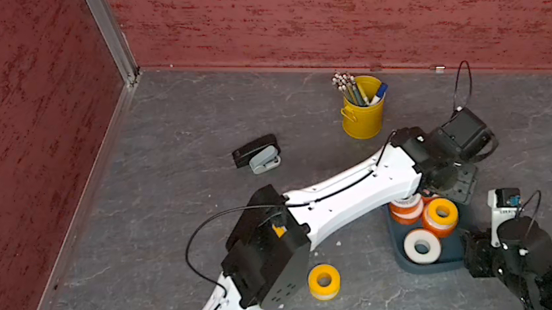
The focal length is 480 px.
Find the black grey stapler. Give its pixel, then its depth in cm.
(263, 155), 101.9 cm
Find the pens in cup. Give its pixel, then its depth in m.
(345, 82), 0.979 m
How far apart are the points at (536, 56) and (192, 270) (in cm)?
102.8
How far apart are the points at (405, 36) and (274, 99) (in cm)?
35.9
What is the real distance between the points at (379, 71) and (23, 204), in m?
0.83
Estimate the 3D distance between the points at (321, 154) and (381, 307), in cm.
35.6
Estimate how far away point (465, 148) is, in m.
0.70
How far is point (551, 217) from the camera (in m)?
0.98
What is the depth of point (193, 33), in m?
1.19
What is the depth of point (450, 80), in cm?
123.1
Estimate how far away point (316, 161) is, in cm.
106.1
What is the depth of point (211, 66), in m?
1.26
